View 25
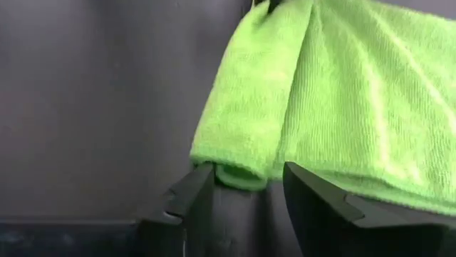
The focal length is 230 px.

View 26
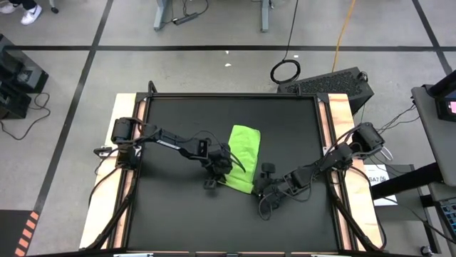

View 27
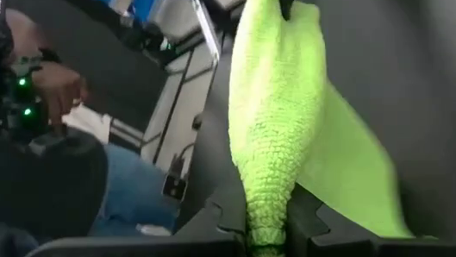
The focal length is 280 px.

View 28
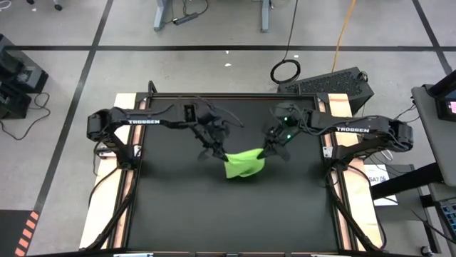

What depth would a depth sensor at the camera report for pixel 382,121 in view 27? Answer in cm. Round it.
roughly 31cm
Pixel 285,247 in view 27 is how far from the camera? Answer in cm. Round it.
roughly 8cm
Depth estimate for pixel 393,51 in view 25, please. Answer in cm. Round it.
roughly 17cm
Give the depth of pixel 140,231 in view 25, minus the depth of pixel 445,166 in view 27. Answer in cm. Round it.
-21cm
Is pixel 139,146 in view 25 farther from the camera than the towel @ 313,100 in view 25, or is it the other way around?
the towel @ 313,100 in view 25
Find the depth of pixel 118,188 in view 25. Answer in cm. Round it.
roughly 12cm
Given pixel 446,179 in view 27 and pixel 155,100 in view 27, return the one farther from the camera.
pixel 155,100 in view 27
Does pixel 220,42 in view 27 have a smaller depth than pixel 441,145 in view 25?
no
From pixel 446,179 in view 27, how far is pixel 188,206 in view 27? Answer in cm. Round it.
roughly 36cm
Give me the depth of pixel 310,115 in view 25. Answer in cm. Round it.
roughly 15cm
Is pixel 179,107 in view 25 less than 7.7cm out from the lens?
no
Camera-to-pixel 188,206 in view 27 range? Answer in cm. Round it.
roughly 48cm
